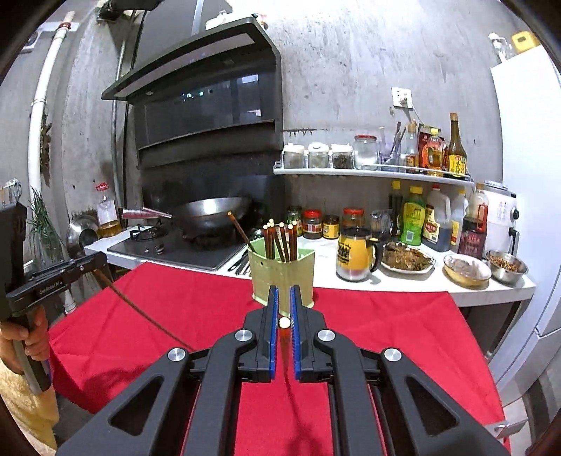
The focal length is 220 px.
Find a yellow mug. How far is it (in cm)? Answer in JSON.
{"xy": [359, 250], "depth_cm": 52.4}
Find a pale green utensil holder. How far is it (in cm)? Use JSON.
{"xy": [267, 273], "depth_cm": 43.8}
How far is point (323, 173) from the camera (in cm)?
73.2
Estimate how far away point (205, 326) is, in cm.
40.7
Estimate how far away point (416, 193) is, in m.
0.724
